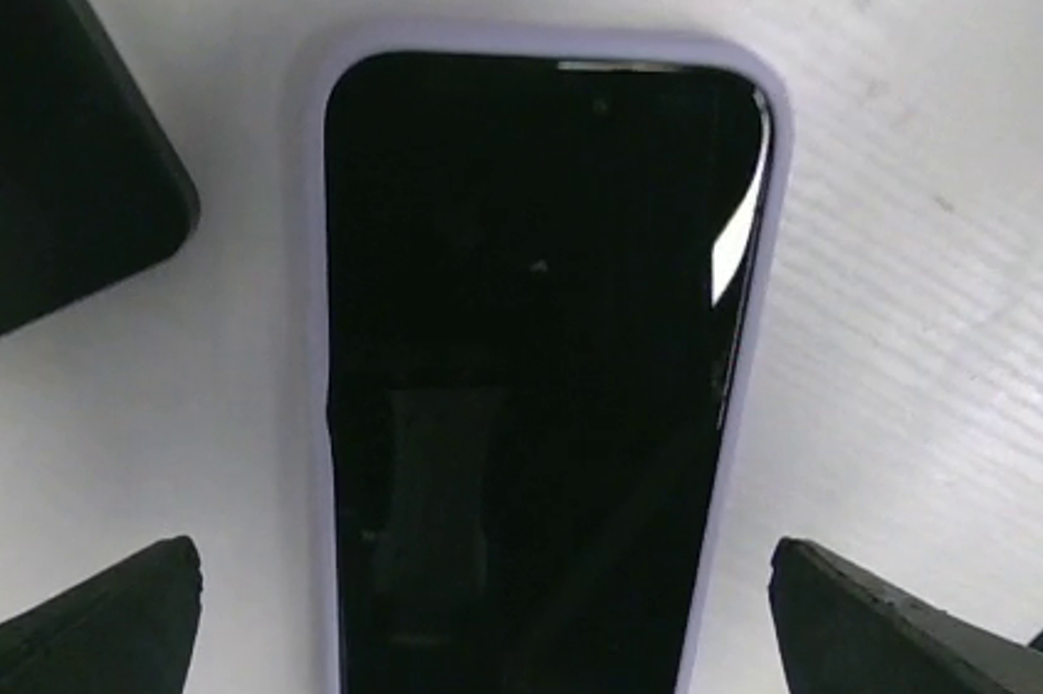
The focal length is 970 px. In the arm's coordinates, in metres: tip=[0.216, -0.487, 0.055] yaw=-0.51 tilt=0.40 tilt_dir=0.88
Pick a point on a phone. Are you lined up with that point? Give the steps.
Phone: at (542, 206)
Where the gripper would land: (473, 454)
Error right in the image ≈ 0.011 m
Error up in the image ≈ 0.045 m
Image right, in the arm's axes = (cos(yaw), sin(yaw)) = (cos(-0.51), sin(-0.51)) = (0.873, -0.488)
Image up, in the arm's axes = (-sin(yaw), cos(yaw)) = (0.488, 0.873)
Move = error right × image right + error up × image up = 0.011 × (0.873, -0.488) + 0.045 × (0.488, 0.873) = (0.032, 0.034) m
New position = tip + move = (0.216, -0.487) + (0.032, 0.034) = (0.248, -0.453) m
Length of the move = √(0.032² + 0.034²) = 0.047 m
Lined up (within 0.02 m)? 0.047 ≥ 0.02, so no
